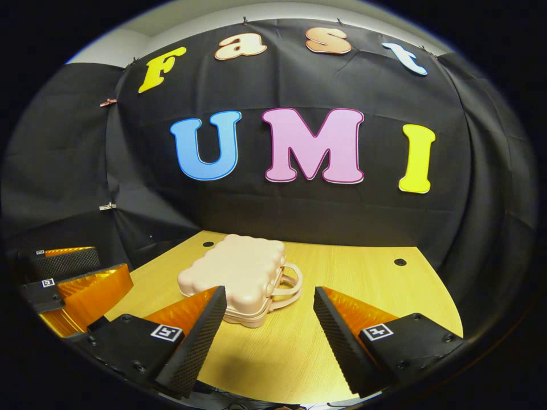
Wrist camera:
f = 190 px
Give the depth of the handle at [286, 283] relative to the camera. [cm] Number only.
54.0

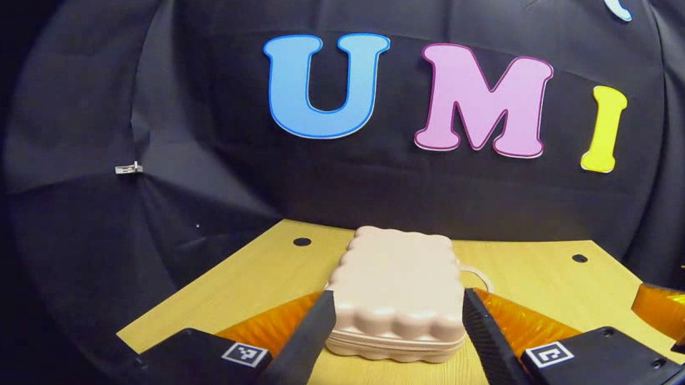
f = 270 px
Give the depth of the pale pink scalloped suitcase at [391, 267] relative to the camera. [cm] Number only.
42.0

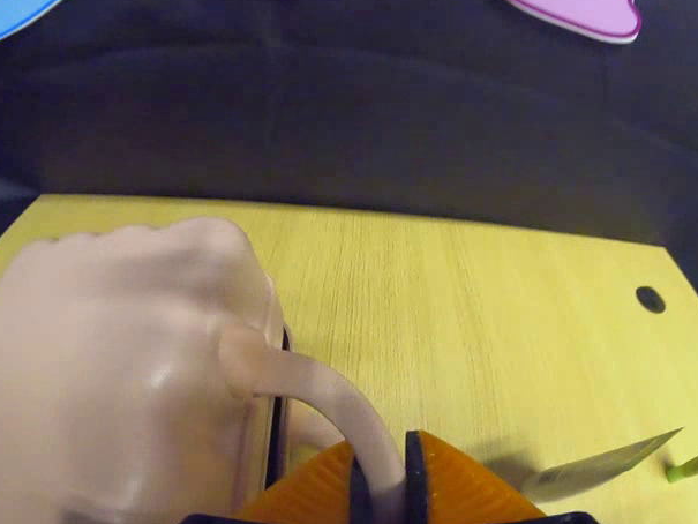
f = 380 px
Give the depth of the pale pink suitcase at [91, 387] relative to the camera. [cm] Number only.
12.1

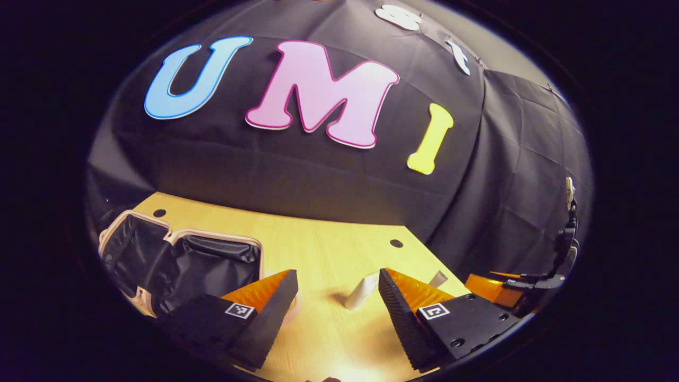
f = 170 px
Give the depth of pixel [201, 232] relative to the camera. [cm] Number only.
27.4

